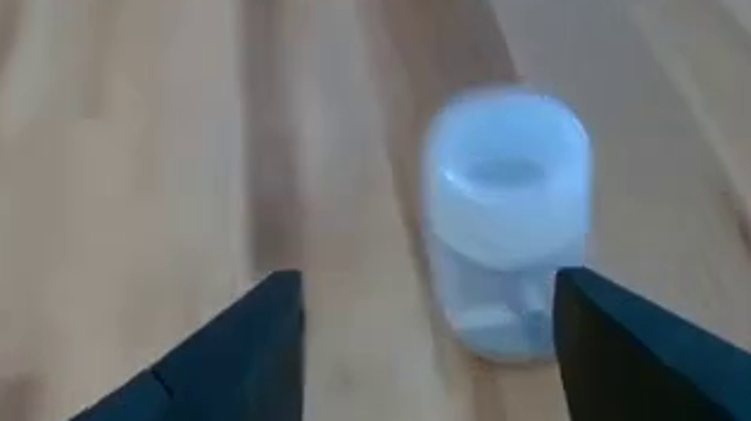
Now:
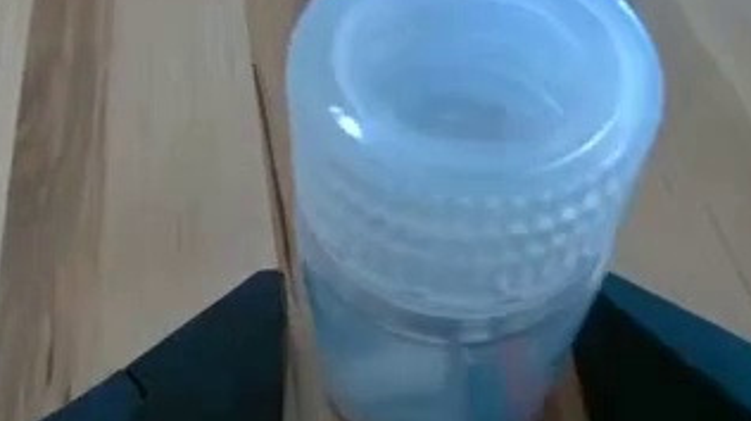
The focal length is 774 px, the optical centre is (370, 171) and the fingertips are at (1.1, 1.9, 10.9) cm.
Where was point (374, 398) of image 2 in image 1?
[471, 325]
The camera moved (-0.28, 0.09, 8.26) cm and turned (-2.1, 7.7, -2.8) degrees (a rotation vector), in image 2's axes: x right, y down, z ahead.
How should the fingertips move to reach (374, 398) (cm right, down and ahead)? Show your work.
Same point in image 1: (471, 325)
Lens distortion: small
Corrected for the turn = (471, 325) rotated by (2.1, -7.7, 2.8) degrees = (359, 297)
Shift in y = 297 − 398 = -101 px
Pixels from centre = 297 − 171 = 126 px
Depth = (focal length × move down − pixels from centre × move ahead) ÷ shift = (774 × 0.09 − 126 × 8.26) ÷ (-101) = (69.66 − 1040.76) ÷ (-101) = -971.1 ÷ (-101) = 9.6 cm
Right of the camera = (x − centre x) × depth ÷ focal length = (374 − 370) × 9.6 ÷ 774 = 0.0 cm
Down from the camera = (y − centre y) × depth ÷ focal length = (398 − 171) × 9.6 ÷ 774 = 2.8 cm
From the fingertips = (right, down, depth) − fingertips = (0.0, 2.8, 9.6) − (1.1, 1.9, 10.9) = (-1.1, 0.9, -1.3) cm
Between the fingers? yes
